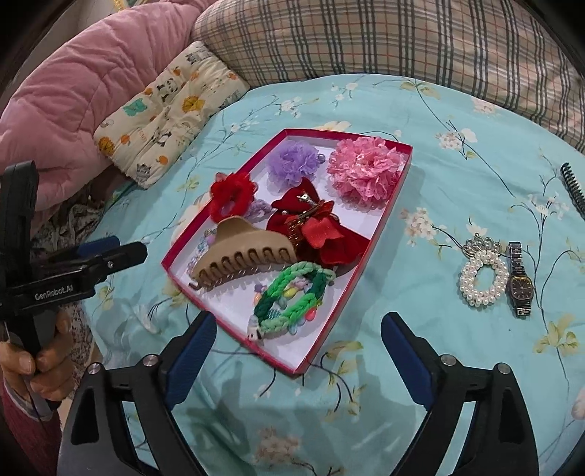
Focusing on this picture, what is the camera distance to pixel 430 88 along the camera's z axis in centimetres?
28.1

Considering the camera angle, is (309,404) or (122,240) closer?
(309,404)

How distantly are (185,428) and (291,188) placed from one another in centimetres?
29.8

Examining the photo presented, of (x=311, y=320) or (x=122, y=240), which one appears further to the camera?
(x=122, y=240)

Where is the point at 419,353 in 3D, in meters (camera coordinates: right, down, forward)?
(0.045, 0.038, 0.069)

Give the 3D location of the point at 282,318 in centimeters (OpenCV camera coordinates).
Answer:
(-1.2, 5.4, 17.7)

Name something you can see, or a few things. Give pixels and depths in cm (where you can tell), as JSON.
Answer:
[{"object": "cream animal-print cushion", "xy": [165, 110], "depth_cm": 44.5}, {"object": "pink quilt", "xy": [73, 88]}, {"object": "black hair comb", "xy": [572, 189]}, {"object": "green braided bracelet", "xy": [293, 297]}, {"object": "plaid pillow", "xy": [384, 37]}, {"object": "rectangular-faced metal wristwatch", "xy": [521, 284]}]

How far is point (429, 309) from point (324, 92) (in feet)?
1.439

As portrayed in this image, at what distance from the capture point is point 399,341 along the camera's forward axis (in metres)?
0.083

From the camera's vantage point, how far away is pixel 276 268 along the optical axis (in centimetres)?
22.7

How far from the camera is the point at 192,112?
48.8 cm

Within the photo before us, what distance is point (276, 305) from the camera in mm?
203

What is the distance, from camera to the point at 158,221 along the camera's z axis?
1.134ft

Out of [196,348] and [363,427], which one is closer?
[196,348]

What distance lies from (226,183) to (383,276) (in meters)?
0.193

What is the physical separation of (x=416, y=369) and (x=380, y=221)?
0.147 metres

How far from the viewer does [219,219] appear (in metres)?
0.238

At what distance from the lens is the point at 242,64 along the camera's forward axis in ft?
1.515
